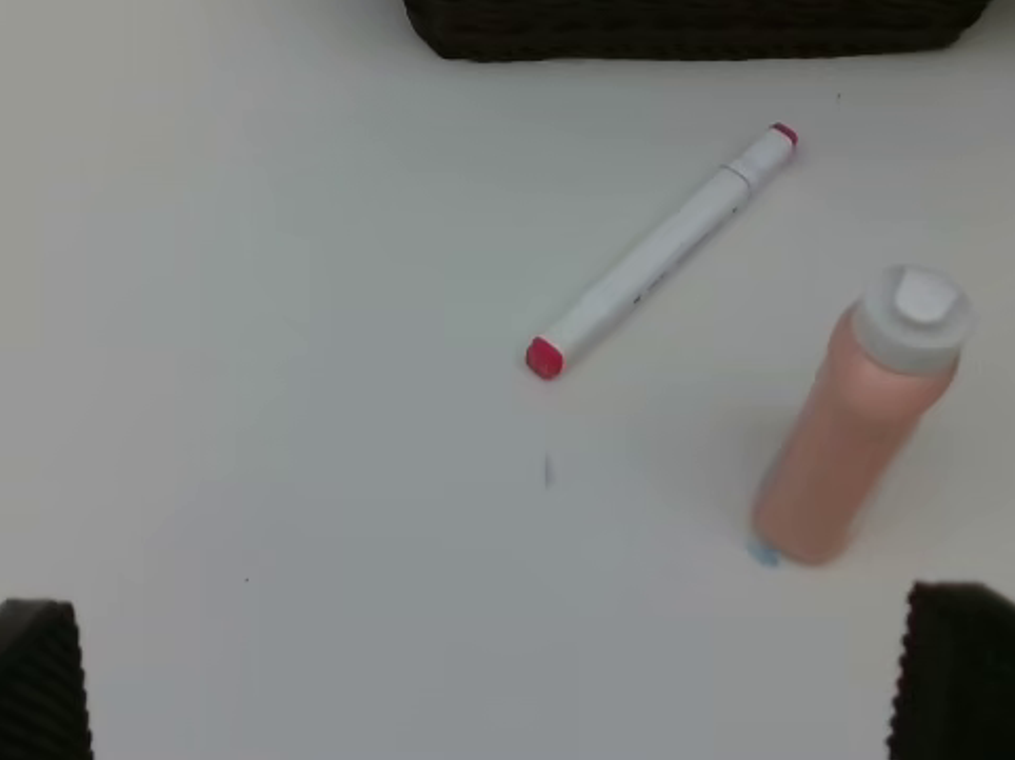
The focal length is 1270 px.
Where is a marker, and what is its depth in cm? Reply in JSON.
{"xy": [742, 177], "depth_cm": 48.0}
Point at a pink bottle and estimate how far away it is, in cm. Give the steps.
Location: (896, 346)
Edge pixels: (816, 384), (904, 441)
Apparent size = √((904 − 816)² + (441 − 384)²) = 105 px
True size ≈ 2.8 cm
Depth = focal length × true size / apparent size = 1270 × 2.8 / 105 = 33.9 cm
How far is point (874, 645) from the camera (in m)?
0.411
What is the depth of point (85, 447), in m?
0.414
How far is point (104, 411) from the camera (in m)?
0.420
